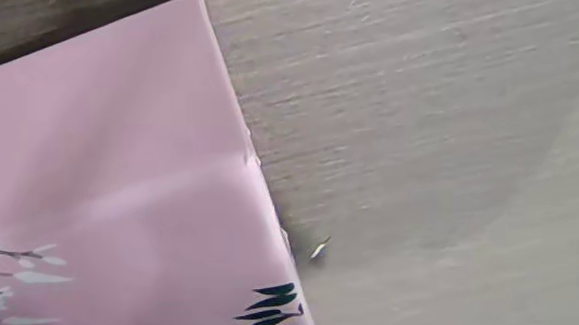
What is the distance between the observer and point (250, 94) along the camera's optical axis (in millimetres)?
118

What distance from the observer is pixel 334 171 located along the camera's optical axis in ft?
0.489

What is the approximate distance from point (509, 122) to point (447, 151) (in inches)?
0.58

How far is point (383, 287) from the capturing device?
0.215 metres

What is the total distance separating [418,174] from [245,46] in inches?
2.76

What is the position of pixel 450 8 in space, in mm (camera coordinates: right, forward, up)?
(28, 116, 28)

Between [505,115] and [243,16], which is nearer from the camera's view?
[243,16]

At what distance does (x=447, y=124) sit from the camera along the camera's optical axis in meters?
0.146

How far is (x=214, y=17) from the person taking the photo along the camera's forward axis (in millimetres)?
99

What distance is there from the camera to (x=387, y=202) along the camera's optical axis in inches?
6.66

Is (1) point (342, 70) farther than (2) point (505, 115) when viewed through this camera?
No

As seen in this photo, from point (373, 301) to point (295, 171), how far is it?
9.6 centimetres

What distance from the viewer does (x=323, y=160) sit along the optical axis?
14.4 centimetres

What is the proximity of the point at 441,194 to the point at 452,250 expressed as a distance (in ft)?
0.128

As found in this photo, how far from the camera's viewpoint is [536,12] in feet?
0.407

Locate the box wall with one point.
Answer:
(72,221)

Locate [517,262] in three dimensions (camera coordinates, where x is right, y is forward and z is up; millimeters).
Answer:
(73, 225, -33)
